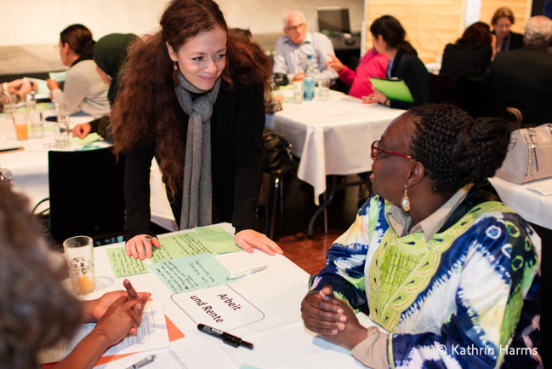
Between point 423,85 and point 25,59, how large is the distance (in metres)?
5.32

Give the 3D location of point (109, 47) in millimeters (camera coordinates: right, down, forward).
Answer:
(-1019, -837, 3086)

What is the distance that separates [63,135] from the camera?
9.25ft

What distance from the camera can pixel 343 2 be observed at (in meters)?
9.63

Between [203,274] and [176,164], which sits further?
[176,164]

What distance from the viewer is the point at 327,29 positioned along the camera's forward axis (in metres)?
7.96

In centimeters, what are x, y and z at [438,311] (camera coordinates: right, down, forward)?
(35, 28, 110)

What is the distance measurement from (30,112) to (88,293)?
2.08 metres

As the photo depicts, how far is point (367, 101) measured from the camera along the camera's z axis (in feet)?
13.0

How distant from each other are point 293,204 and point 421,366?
3.28 m

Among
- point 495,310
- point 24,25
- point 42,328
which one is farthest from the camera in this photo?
point 24,25

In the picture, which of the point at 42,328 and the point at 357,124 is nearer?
the point at 42,328

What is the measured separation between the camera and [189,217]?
200 cm

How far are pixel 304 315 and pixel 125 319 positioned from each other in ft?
1.33

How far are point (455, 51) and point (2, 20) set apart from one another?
5594mm

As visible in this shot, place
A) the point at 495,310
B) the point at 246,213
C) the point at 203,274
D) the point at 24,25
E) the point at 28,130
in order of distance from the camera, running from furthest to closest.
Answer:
the point at 24,25 > the point at 28,130 > the point at 246,213 > the point at 203,274 > the point at 495,310

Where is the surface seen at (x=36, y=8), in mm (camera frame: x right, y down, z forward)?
(-3158, -2318, 6648)

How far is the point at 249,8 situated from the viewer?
841cm

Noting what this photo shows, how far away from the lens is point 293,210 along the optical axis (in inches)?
163

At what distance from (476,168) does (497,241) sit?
6.3 inches

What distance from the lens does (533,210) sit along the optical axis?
2.07 meters

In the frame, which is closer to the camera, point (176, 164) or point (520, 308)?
point (520, 308)

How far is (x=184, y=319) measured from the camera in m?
1.22
